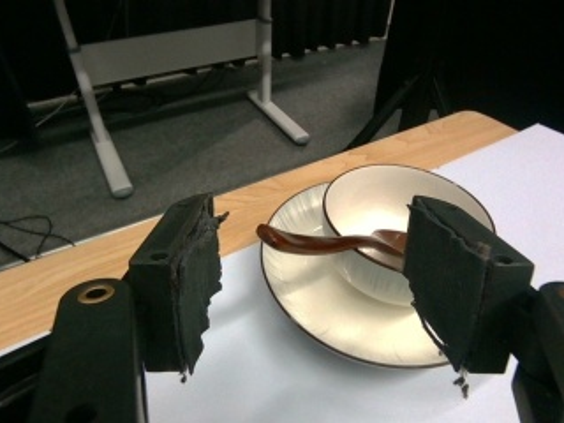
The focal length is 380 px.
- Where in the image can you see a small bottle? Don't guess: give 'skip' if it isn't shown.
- skip
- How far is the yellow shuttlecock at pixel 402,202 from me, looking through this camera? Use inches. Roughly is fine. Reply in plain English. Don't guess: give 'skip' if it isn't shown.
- skip
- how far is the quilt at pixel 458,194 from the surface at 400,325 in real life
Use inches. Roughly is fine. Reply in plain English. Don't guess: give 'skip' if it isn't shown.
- skip
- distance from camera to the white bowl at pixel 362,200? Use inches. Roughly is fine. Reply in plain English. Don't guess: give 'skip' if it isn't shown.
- 12 inches, roughly.
